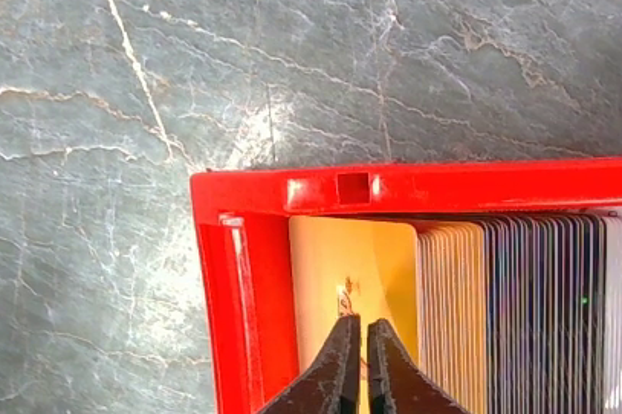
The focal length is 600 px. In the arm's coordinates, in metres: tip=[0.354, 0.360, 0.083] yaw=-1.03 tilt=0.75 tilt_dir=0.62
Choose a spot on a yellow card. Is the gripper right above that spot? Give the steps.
Yellow card: pixel (341, 275)
Spot straight below the gripper: (376, 282)
Gap right in the picture ≈ -0.007 m
Gap up in the picture ≈ 0.010 m
Picture right, in the arm's axes = (cos(yaw), sin(yaw)) = (cos(-1.03), sin(-1.03)) = (0.515, -0.857)
Picture up, in the arm's axes = (-sin(yaw), cos(yaw)) = (0.857, 0.515)
Move = gap right × picture right + gap up × picture up = -0.007 × (0.515, -0.857) + 0.010 × (0.857, 0.515) = (0.005, 0.011) m
Target = tip + move = (0.354, 0.360) + (0.005, 0.011) = (0.359, 0.371) m
Length of the move = √(0.005² + 0.011²) = 0.012 m
Lined up (within 0.02 m)? 0.012 < 0.02, so yes
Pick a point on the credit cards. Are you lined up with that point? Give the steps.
Credit cards: pixel (526, 320)
Spot straight below the gripper: (376, 282)
Gap right in the picture ≈ 0.041 m
Gap up in the picture ≈ 0.002 m
Picture right, in the arm's axes = (cos(yaw), sin(yaw)) = (cos(-1.03), sin(-1.03)) = (0.515, -0.857)
Picture up, in the arm's axes = (-sin(yaw), cos(yaw)) = (0.857, 0.515)
Move = gap right × picture right + gap up × picture up = 0.041 × (0.515, -0.857) + 0.002 × (0.857, 0.515) = (0.023, -0.034) m
Target = tip + move = (0.354, 0.360) + (0.023, -0.034) = (0.377, 0.326) m
Length of the move = √(0.023² + (-0.034)²) = 0.041 m
Lined up (within 0.02 m)? 0.041 ≥ 0.02, so no
